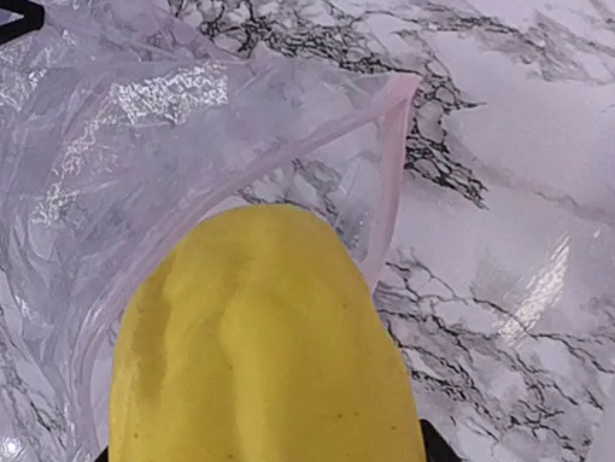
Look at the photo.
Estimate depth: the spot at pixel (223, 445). 69 millimetres
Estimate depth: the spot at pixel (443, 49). 265 millimetres
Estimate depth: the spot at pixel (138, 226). 312 millimetres
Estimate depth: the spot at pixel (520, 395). 209 millimetres
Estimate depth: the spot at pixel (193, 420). 71 millimetres
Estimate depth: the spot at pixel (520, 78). 244 millimetres
